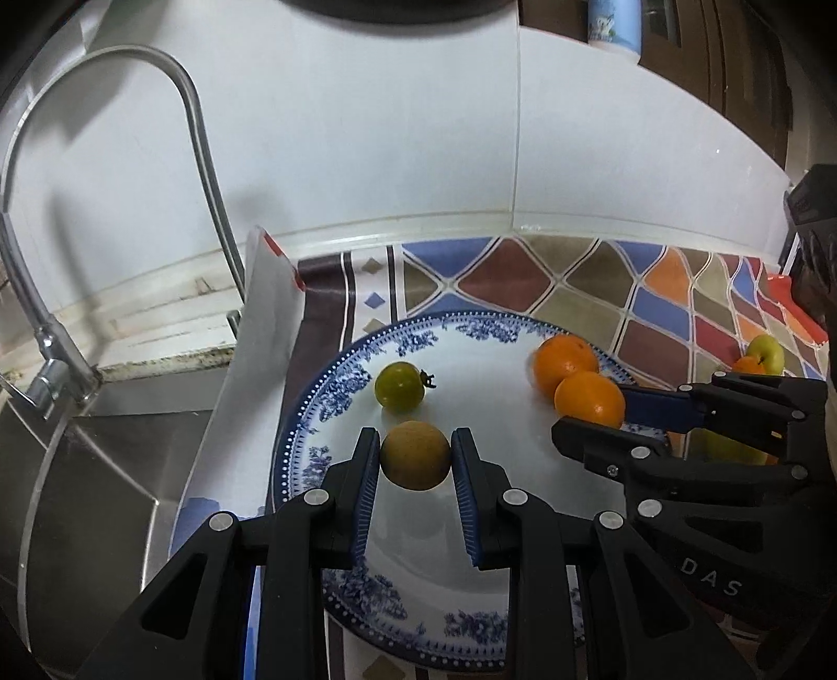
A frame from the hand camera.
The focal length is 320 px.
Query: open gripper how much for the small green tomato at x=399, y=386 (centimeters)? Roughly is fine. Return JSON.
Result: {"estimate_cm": 3}
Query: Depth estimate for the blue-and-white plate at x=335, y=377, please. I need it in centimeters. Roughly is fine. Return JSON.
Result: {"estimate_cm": 19}
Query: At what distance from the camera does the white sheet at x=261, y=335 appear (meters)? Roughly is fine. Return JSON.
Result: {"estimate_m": 0.19}
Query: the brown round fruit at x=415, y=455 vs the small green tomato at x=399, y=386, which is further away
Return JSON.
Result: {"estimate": "small green tomato"}
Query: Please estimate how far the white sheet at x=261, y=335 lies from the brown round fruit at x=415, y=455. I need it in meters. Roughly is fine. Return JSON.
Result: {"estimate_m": 0.13}
